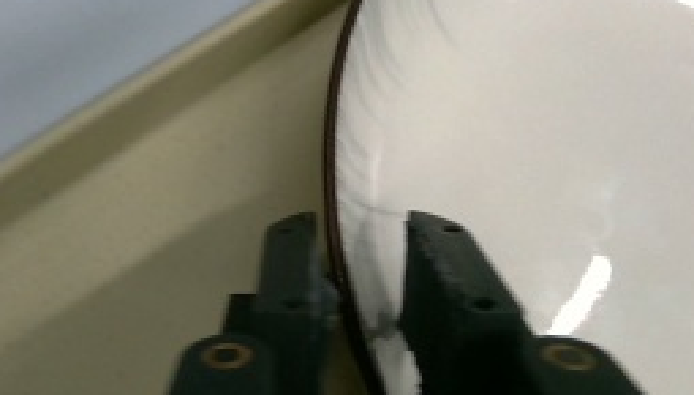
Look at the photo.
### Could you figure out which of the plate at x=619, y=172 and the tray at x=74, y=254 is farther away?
plate

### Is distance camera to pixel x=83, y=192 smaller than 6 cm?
no

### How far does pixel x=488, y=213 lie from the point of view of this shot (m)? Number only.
0.132

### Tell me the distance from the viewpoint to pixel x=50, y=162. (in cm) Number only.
10.7

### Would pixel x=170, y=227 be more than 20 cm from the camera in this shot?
no

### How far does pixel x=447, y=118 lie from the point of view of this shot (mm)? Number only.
134

